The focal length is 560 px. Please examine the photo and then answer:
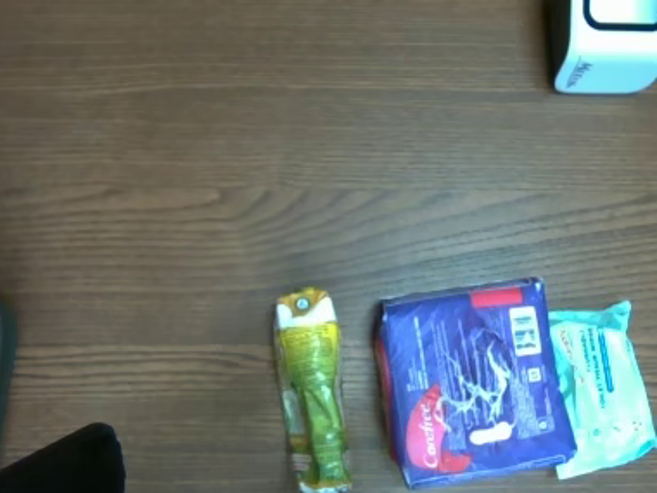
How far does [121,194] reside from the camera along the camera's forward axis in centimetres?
46.8

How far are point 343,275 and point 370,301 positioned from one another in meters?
0.030

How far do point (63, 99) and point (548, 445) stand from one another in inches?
18.04

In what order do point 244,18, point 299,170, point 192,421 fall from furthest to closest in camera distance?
1. point 244,18
2. point 299,170
3. point 192,421

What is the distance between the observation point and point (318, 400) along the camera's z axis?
370mm

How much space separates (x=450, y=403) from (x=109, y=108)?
0.356m

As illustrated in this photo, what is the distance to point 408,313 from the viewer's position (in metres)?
0.381

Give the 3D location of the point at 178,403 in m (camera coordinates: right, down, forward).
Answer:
(-0.109, 0.117, 0.431)

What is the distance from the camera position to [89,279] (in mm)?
454

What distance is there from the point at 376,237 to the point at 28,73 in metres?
0.312

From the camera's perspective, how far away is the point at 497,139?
46.6 centimetres

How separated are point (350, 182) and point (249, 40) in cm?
15.1

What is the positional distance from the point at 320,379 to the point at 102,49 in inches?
13.05

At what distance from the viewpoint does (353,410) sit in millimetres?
424

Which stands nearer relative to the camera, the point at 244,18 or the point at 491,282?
the point at 491,282

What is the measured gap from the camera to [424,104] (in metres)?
0.475

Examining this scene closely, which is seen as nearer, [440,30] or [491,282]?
[491,282]

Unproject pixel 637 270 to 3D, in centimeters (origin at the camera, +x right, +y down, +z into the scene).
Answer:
(25.7, 2.0, 43.6)

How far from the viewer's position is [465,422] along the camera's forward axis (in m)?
0.362

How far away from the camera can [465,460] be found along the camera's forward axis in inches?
14.12

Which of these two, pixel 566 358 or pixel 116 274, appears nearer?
pixel 566 358

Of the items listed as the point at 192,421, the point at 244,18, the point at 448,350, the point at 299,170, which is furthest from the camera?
the point at 244,18

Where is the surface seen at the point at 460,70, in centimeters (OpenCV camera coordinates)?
(11.6, -15.4, 48.0)
